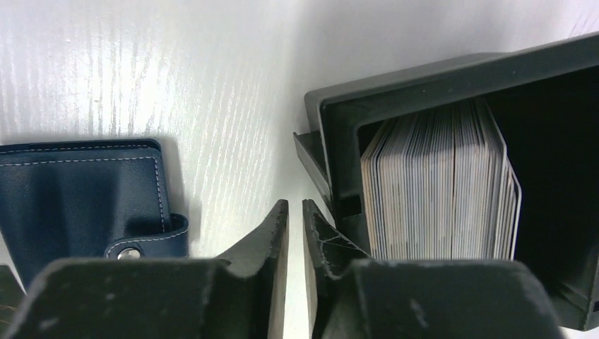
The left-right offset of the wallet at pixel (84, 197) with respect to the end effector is 9.8 centimetres left.
